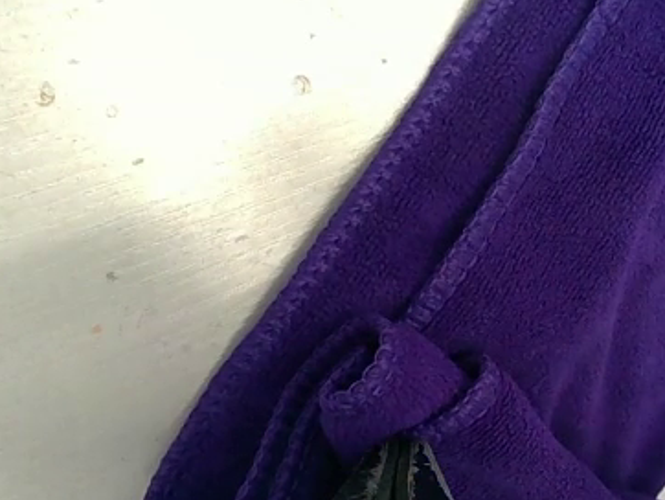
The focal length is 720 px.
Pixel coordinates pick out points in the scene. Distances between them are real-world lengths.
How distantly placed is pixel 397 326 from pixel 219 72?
2.25 inches

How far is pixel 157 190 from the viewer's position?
130mm

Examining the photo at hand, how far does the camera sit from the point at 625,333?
7.22 inches

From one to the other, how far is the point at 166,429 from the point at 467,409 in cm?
6.0

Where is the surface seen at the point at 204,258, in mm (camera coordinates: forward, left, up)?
(138, 23, -2)

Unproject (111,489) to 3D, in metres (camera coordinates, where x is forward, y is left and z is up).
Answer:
(0.145, 0.044, -0.048)

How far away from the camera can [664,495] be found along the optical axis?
25.0 cm

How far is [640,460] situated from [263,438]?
12.8cm

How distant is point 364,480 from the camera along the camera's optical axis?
0.371 feet

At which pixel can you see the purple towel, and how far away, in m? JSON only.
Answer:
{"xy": [651, 195], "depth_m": 0.166}

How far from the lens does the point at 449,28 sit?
145mm

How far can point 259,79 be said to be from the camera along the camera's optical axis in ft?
0.433

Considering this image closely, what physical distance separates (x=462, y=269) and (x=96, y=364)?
0.243 feet

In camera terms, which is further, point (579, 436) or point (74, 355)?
point (579, 436)

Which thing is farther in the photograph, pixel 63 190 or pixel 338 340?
pixel 338 340

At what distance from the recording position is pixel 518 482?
0.151 meters

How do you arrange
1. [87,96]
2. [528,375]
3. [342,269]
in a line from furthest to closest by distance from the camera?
[528,375] > [342,269] > [87,96]

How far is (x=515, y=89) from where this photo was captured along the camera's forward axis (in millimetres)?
150
